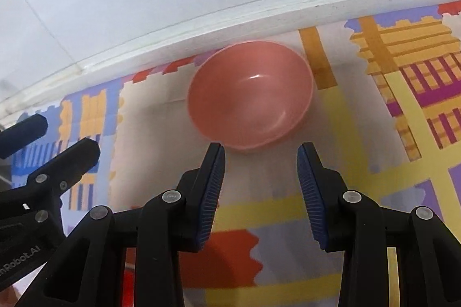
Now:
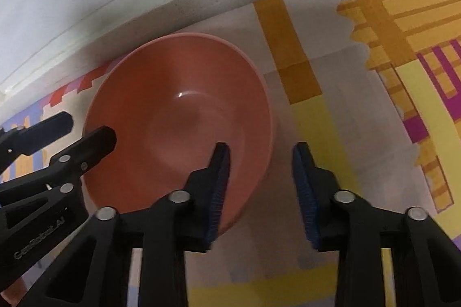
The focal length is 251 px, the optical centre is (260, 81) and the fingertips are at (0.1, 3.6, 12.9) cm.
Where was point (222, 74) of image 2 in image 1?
[283, 64]
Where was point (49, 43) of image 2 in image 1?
[147, 34]
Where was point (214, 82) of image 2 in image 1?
[278, 69]
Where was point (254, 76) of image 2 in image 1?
[305, 67]
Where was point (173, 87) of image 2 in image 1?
[249, 72]
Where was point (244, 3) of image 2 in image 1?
[292, 29]
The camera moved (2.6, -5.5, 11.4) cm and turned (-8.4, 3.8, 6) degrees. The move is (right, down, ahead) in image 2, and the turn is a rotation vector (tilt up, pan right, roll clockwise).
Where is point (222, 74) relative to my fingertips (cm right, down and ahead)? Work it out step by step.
Match in image 1: (283, 64)
Lens distortion: small
Without the rotation = (283, 64) rotated by (8.4, -3.8, -6) degrees = (263, 25)
Shift in y = 25 − 74 = -49 px
Pixels from centre = 25 − 81 = -56 px
Depth = (focal length × move down − pixels from centre × move ahead) / shift = (251 × (-5.5) − (-56) × 11.4) / (-49) = (-1380.5 − (-638.4)) / (-49) = -742.1 / (-49) = 15.1 cm
Right of the camera = (x − centre x) × depth / focal length = (222 − 260) × 15.1 / 251 = -2.3 cm
Down from the camera = (y − centre y) × depth / focal length = (74 − 81) × 15.1 / 251 = -0.4 cm
Offset = (right, down, depth) − fingertips = (-2.3, -0.4, 15.1) − (0.1, 3.6, 12.9) = (-2.4, -4.0, 2.2) cm
Would the fingertips close on that exact spot? no
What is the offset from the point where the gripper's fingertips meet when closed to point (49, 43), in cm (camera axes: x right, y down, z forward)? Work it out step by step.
Match in image 1: (147, 34)
Lens distortion: too large to triangulate
Depth by eye ≈ 18.6 cm
Right of the camera ≈ -21.6 cm
Down from the camera ≈ -3.9 cm
Offset = (right, down, depth) − fingertips = (-21.6, -3.9, 18.6) − (0.1, 3.6, 12.9) = (-21.7, -7.5, 5.7) cm
Would the fingertips close on that exact spot? no
